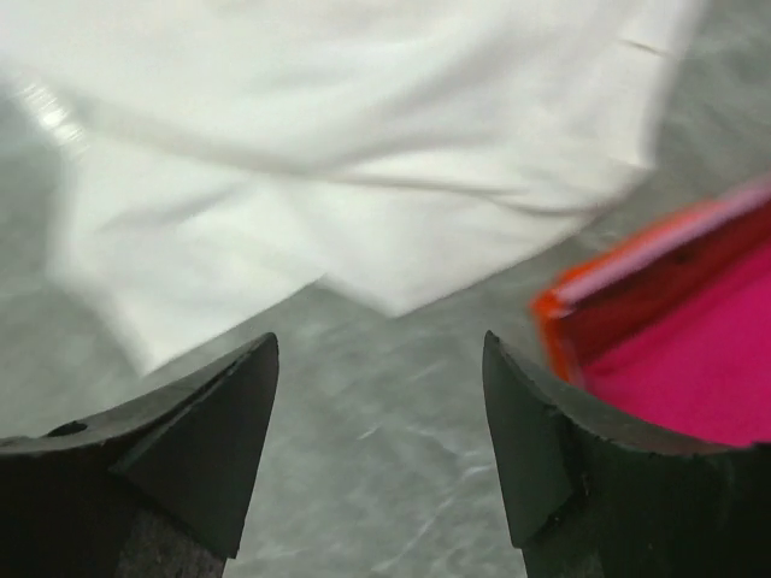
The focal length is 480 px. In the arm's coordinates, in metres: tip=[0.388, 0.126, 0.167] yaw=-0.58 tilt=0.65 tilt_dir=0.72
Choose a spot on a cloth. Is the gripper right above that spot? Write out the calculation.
Cloth: at (389, 151)
Spot straight below the gripper: (340, 255)
Error right in the image ≈ 0.032 m
Error up in the image ≈ 0.063 m
Image right, in the arm's axes = (cos(yaw), sin(yaw)) = (cos(-0.58), sin(-0.58)) = (0.836, -0.548)
Image up, in the arm's axes = (-sin(yaw), cos(yaw)) = (0.548, 0.836)
Move = error right * image right + error up * image up = 0.032 * (0.836, -0.548) + 0.063 * (0.548, 0.836) = (0.061, 0.035) m
New position = tip + move = (0.388, 0.126) + (0.061, 0.035) = (0.449, 0.161) m
Distance to move = sqrt(0.061^2 + 0.035^2) = 0.070 m
Lined up (within 0.02 m)? 0.070 >= 0.02, so no
